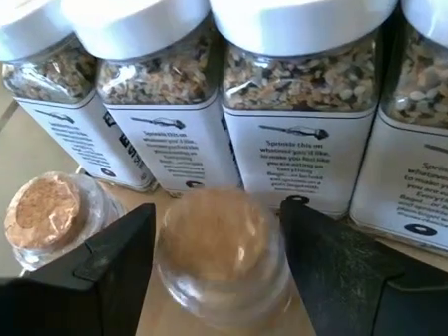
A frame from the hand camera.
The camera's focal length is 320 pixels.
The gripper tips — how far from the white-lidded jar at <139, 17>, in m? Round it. I'd put it at 0.07 meters.
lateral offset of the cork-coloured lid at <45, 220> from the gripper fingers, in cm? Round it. Should be 6 centimeters to the left.
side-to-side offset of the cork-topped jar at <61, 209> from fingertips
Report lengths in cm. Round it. Around 5 centimeters to the left.
